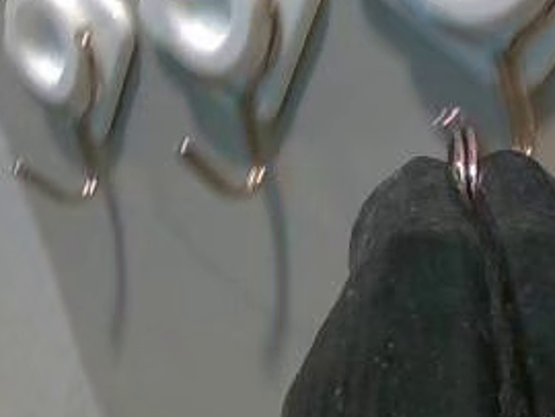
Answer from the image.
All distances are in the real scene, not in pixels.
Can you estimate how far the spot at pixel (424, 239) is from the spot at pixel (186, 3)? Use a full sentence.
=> A straight line from the spot at pixel (186, 3) to the spot at pixel (424, 239) would be 118 mm long.
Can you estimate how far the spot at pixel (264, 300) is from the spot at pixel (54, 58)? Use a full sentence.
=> A straight line from the spot at pixel (54, 58) to the spot at pixel (264, 300) would be 82 mm long.
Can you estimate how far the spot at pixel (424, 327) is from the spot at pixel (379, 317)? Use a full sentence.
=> A straight line from the spot at pixel (379, 317) to the spot at pixel (424, 327) would be 4 mm long.
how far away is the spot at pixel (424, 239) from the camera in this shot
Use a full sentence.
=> The distance between the camera and the spot at pixel (424, 239) comes out to 73 mm.
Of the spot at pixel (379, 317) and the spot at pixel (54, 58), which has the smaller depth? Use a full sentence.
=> Of the spot at pixel (54, 58) and the spot at pixel (379, 317), the one nearer the lens is the spot at pixel (379, 317).
